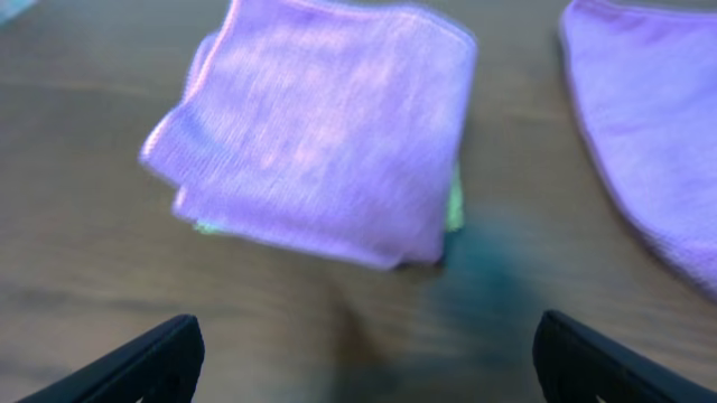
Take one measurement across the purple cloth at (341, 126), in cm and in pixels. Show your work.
Actual span ≈ 14.5 cm
Opposite edges: (184, 98), (458, 148)
Apparent span = √((458 − 184)² + (148 − 98)²) = 279 px
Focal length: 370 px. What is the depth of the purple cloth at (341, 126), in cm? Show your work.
Depth = focal length × actual span ÷ apparent span = 370 × 14.5 ÷ 279 = 19.2 cm
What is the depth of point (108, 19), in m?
0.435
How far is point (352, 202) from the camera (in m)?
0.169
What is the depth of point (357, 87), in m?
0.185
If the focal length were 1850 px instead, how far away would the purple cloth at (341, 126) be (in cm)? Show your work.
Depth = focal length × actual span ÷ apparent span = 1850 × 14.5 ÷ 279 = 96.1 cm
